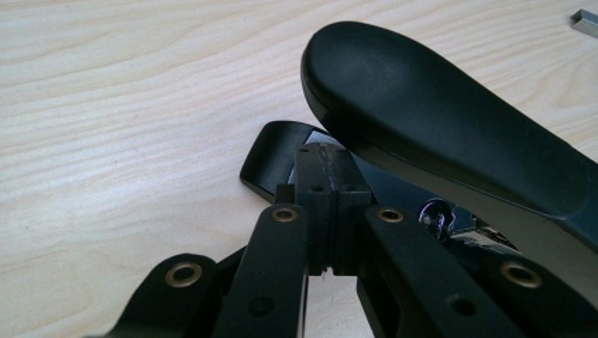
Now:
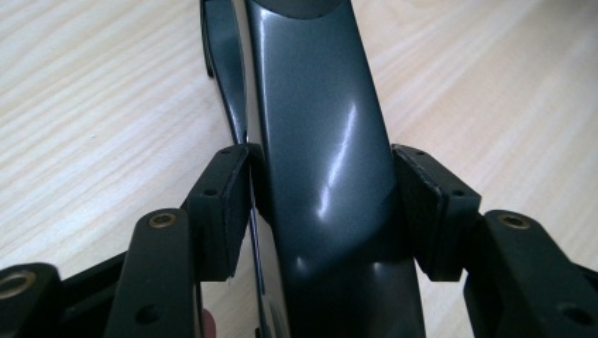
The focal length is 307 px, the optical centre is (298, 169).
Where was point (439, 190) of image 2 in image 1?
on the gripper
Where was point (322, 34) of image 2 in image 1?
out of view
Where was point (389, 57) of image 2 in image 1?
[594, 109]
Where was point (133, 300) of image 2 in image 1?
on the gripper
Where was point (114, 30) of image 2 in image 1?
[411, 25]
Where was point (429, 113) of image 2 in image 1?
out of view
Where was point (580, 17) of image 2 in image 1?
out of view
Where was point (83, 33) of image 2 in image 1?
[392, 21]
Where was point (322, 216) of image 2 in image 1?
out of view
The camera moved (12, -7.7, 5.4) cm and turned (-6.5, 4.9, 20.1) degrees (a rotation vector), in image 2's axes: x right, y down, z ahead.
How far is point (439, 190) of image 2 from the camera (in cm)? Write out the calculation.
In image 1: it moves with the camera, so can't triangulate
Depth ≈ 7.7 cm
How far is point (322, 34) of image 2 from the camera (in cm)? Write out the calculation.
In image 1: out of view, so can't triangulate
Depth ≈ 9.8 cm
